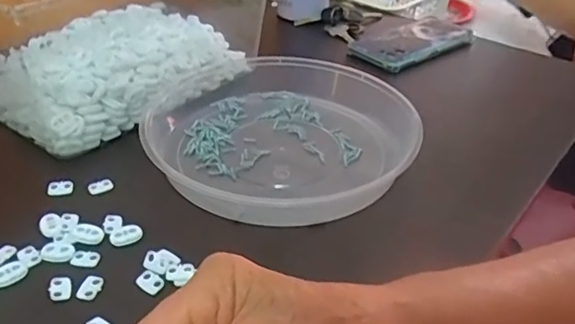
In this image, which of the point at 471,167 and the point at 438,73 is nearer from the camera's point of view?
the point at 471,167

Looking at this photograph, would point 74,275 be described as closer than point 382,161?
Yes

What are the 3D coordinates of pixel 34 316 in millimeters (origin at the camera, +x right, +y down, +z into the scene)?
(-156, 95, 341)

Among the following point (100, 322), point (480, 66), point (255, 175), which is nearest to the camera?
point (100, 322)

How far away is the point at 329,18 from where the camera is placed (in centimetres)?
75.2

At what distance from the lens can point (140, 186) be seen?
0.458 meters

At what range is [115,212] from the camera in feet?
1.405

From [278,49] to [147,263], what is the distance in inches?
18.63

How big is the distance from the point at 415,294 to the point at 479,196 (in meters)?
0.258

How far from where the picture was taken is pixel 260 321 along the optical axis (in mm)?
223

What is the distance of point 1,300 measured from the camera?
352 millimetres

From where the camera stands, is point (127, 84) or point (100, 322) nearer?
point (100, 322)

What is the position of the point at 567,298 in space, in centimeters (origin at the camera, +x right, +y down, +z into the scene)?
(13.6, 6.6, 26.9)

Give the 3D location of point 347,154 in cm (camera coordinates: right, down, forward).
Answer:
(5.4, -0.6, 49.5)

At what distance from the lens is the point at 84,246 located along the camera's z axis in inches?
15.39

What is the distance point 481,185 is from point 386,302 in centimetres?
28.0

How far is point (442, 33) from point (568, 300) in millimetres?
503

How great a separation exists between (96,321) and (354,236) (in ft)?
0.674

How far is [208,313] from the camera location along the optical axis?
23.3cm

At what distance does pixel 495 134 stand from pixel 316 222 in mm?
461

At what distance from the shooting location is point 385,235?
0.455 metres

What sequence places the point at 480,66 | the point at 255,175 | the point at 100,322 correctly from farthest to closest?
the point at 480,66, the point at 255,175, the point at 100,322

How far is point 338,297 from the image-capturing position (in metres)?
0.237
